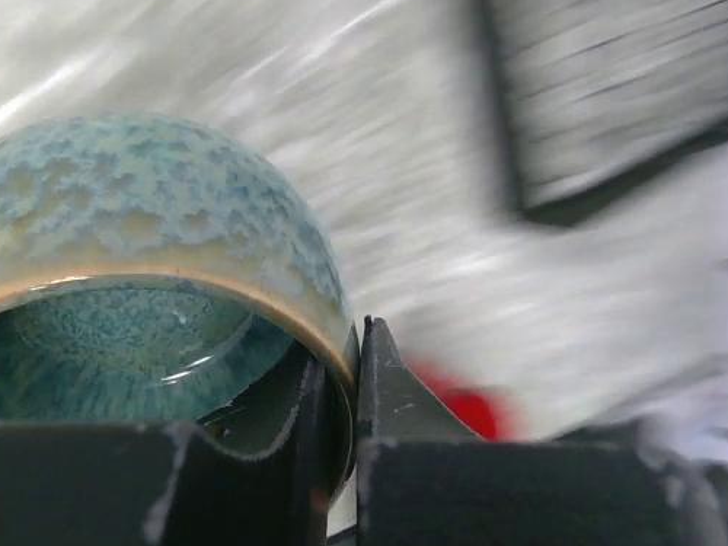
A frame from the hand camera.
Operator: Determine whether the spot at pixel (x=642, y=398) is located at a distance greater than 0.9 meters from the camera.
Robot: No.
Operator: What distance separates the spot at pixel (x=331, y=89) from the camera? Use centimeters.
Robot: 35.7
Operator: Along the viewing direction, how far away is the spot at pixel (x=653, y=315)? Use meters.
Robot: 0.608
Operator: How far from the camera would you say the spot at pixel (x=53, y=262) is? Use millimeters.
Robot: 80
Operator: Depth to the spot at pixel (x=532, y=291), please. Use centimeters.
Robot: 49.1
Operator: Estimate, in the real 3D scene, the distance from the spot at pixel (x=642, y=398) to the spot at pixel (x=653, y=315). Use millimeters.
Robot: 93
